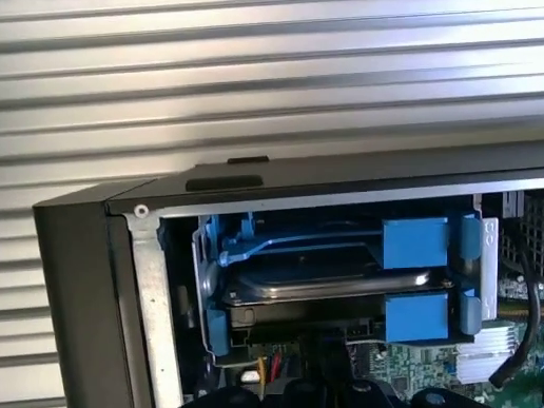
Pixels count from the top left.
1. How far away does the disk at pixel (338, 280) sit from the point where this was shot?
From where the picture was taken, the disk at pixel (338, 280) is about 17.9 centimetres away.
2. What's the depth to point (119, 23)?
The range from the camera to point (119, 23) is 30.6 centimetres.
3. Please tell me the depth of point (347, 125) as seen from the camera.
Point (347, 125) has a depth from the camera of 31.8 centimetres.
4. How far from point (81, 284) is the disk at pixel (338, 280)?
Between the disk at pixel (338, 280) and point (81, 284), the distance is 10.2 centimetres.
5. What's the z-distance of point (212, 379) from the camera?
Seen from the camera, point (212, 379) lies at a depth of 20.0 centimetres.
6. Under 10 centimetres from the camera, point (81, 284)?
Nope
